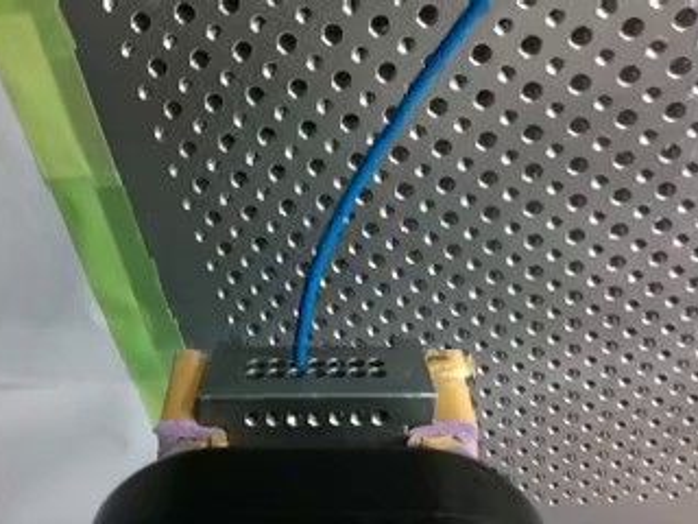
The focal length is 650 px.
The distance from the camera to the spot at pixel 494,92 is 298 millimeters.
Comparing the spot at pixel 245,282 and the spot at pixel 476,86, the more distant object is the spot at pixel 245,282.
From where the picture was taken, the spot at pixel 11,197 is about 326 millimeters away.
